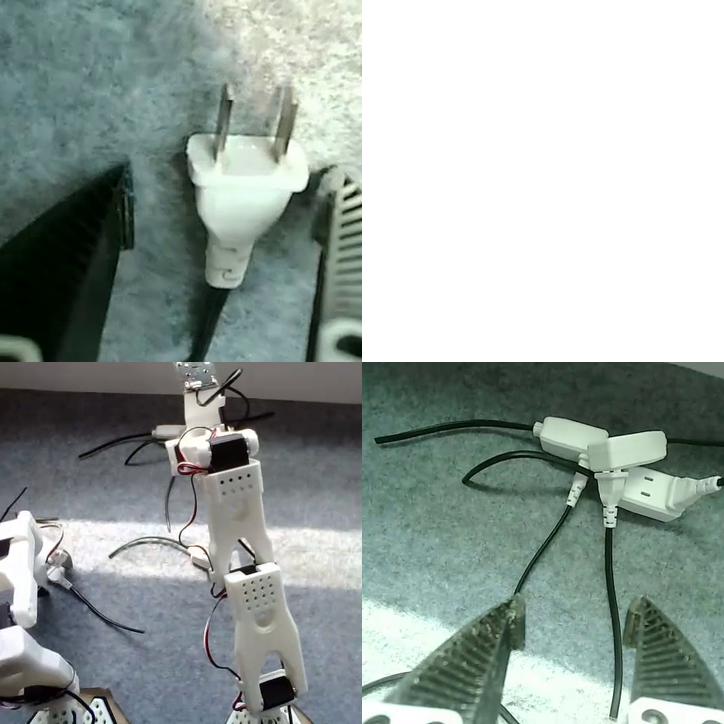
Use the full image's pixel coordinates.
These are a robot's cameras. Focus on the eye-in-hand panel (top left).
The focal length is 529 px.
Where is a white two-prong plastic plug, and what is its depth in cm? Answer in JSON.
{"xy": [247, 179], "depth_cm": 10.5}
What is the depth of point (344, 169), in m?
0.112
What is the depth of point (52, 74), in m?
0.106
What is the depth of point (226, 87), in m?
0.105
